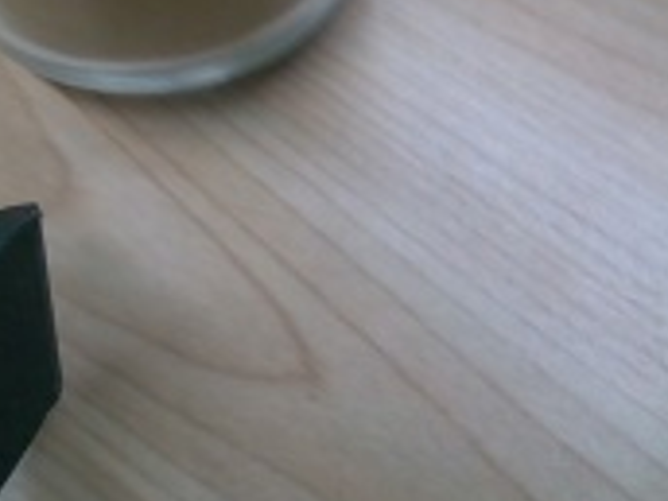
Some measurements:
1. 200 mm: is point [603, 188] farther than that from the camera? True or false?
False.
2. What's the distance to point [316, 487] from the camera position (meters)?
0.087 m.
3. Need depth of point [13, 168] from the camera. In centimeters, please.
Close to 10.2 cm.
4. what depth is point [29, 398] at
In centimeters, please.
7.6 cm, roughly.
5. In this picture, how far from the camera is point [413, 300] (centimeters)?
It's roughly 9.4 cm from the lens.
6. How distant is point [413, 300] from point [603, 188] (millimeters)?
That's roughly 27 mm.
